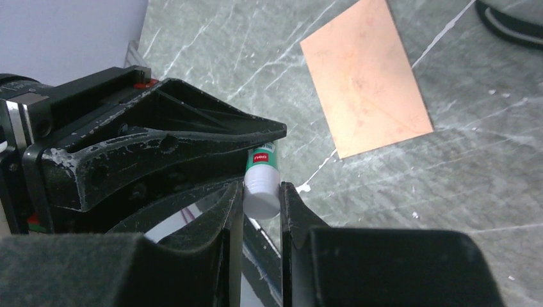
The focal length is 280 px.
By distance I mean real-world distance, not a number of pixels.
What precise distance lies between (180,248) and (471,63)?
0.308 meters

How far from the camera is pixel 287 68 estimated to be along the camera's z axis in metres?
0.386

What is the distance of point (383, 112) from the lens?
310mm

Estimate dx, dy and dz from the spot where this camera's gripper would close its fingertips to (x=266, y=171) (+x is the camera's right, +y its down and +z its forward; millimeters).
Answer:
(1, -8, -4)

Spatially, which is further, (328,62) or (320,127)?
(320,127)

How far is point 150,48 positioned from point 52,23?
6.80 inches

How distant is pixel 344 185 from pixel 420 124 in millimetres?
121

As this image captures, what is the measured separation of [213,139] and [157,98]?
0.041 meters

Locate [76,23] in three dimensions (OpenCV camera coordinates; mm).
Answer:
(-401, -257, 550)

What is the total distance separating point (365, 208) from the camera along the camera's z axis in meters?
0.350

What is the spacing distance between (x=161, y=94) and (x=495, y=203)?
0.305m

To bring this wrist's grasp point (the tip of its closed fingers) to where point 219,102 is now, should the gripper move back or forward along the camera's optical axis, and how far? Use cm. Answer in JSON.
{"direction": "forward", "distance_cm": 2.8}

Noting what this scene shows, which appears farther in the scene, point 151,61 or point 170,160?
point 151,61

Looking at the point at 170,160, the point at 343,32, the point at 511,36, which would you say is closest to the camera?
the point at 170,160

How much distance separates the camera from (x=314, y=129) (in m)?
0.377

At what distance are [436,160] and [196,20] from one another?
0.441 metres

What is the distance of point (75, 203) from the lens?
0.094 m

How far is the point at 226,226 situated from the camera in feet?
0.277

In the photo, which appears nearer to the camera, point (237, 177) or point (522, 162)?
point (237, 177)

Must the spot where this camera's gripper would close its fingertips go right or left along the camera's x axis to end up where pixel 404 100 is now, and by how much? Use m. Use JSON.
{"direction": "right", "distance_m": 0.142}

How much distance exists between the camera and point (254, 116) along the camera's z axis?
0.590ft

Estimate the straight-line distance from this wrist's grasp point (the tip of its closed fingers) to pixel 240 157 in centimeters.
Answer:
3.2

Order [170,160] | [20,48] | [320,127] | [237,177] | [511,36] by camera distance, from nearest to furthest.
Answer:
[170,160], [237,177], [511,36], [320,127], [20,48]

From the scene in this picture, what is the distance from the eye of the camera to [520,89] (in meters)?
0.236

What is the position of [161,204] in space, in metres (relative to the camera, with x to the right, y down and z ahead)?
(-0.057, 0.026, 0.137)

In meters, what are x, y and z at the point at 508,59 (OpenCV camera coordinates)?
(0.201, -0.080, 0.237)

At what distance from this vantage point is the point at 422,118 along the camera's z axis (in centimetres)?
28.6
